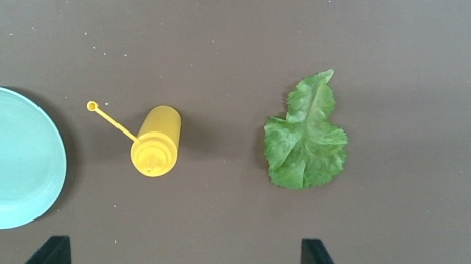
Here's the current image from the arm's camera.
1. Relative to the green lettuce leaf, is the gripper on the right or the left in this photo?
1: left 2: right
1
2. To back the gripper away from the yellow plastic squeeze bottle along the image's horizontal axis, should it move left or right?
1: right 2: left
1
